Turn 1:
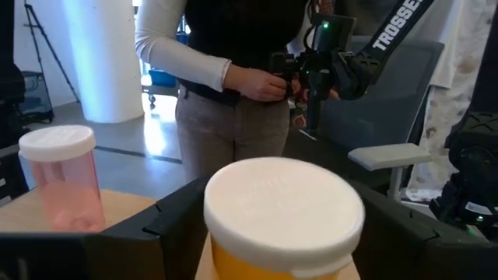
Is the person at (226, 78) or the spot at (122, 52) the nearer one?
person at (226, 78)
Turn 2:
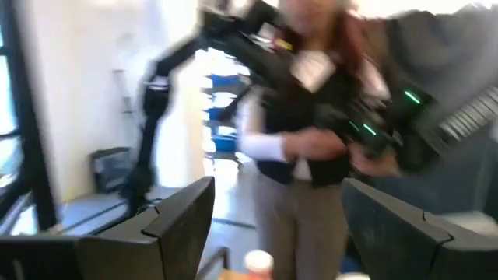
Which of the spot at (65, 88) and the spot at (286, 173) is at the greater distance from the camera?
spot at (65, 88)
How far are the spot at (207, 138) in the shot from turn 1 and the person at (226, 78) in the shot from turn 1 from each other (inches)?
6.9
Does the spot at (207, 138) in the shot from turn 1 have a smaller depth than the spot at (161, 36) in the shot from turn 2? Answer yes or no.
yes
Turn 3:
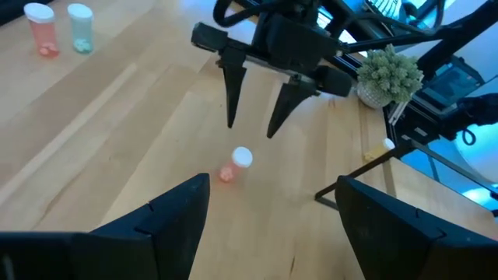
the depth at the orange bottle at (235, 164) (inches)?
14.1
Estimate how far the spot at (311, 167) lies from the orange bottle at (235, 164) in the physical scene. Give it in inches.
6.5
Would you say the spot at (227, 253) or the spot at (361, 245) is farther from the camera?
spot at (227, 253)
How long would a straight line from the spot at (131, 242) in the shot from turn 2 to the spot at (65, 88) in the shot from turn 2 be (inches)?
101.3
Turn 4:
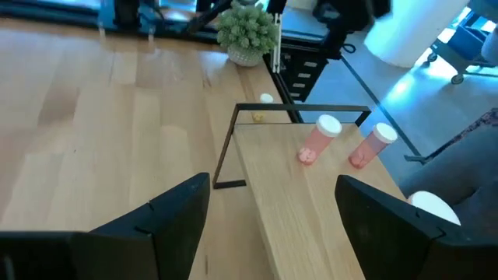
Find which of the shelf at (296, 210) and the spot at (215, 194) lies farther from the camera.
spot at (215, 194)
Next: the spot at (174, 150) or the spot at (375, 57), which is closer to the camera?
spot at (174, 150)
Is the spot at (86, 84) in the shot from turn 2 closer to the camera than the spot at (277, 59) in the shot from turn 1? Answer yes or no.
no
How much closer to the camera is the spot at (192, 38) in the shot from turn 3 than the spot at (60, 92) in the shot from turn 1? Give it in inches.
88.7
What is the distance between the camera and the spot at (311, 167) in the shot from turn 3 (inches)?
18.0
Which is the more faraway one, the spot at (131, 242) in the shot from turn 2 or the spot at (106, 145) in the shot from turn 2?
spot at (106, 145) in the shot from turn 2
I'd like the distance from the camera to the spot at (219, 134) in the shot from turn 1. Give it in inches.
24.2
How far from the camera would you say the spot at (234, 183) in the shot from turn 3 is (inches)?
14.8
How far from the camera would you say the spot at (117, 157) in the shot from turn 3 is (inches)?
12.4
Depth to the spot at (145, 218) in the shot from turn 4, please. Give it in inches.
2.6
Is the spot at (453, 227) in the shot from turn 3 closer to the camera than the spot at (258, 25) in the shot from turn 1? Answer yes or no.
yes
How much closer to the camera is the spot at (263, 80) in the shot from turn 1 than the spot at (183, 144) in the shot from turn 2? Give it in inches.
79.5
